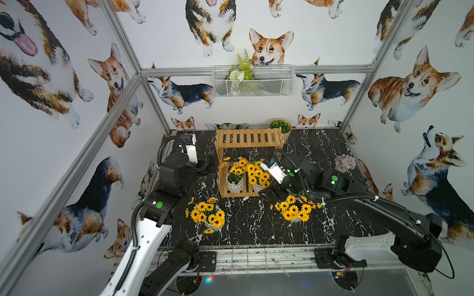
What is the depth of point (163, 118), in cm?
116.9
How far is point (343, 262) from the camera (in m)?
0.657
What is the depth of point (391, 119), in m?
0.876
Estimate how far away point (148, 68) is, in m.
0.935
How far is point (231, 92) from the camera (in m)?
0.915
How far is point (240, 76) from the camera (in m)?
0.829
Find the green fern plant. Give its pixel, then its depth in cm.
(242, 71), 83.3 cm
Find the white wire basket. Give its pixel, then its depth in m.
(279, 82), 0.870 m
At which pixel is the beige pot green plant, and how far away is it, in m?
(285, 126), 1.110 m
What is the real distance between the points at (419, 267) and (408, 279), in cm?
42.4
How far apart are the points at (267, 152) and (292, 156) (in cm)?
15.2
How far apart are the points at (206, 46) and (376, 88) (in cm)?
89.3
